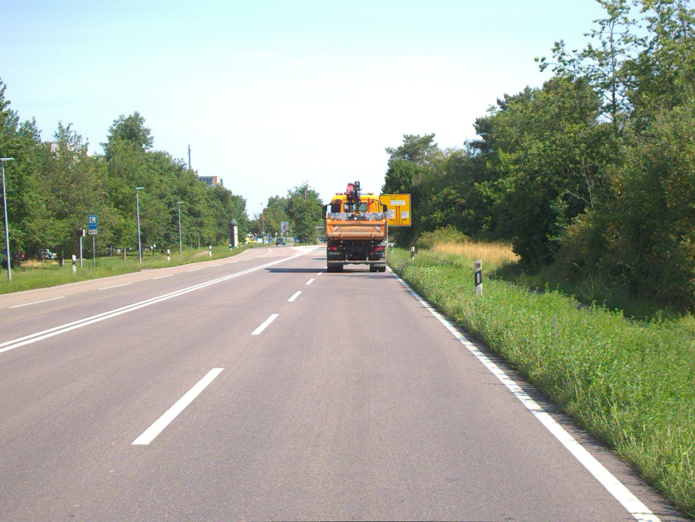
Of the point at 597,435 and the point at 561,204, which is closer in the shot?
the point at 597,435

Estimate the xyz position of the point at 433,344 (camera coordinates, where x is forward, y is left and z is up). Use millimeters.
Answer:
(20701, -1200, -1154)

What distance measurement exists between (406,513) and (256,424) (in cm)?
384

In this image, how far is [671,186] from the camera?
3157cm

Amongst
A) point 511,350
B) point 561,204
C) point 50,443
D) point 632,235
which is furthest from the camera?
point 561,204

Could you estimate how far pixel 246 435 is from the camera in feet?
37.2

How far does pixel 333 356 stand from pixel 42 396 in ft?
17.7

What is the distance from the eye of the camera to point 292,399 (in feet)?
45.2

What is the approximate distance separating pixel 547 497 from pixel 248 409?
4.77 m

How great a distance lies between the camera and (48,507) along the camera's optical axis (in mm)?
8346

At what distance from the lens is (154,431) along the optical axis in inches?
457

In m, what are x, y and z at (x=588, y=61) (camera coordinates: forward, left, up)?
(53.63, -8.71, 7.15)

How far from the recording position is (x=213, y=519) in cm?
800

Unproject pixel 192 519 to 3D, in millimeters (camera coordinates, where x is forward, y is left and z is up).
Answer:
(8031, 837, -1378)

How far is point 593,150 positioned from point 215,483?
114 feet

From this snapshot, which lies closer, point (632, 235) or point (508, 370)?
point (508, 370)

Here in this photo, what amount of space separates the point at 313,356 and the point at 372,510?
10328 millimetres

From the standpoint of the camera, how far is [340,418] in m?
12.4

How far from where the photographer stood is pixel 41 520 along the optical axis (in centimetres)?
787

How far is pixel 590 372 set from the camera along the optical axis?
42.1 ft

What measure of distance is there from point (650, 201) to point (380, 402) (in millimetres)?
20493

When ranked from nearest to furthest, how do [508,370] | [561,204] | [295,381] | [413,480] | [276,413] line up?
[413,480], [276,413], [295,381], [508,370], [561,204]

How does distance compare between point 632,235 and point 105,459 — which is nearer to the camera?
point 105,459
